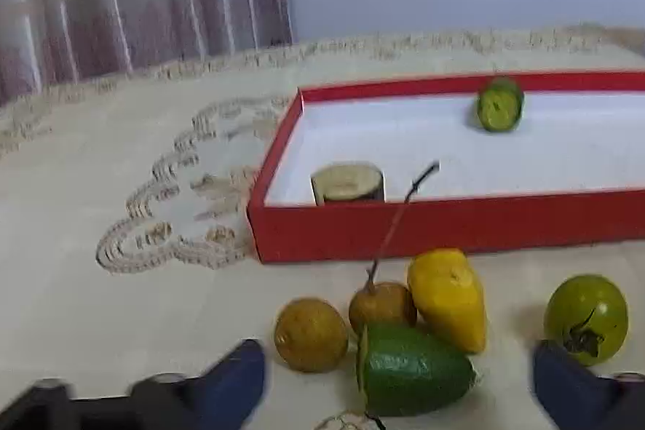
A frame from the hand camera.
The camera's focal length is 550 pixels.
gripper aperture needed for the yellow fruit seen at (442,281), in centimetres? 2.4 centimetres
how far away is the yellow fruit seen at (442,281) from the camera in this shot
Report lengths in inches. 7.7 inches
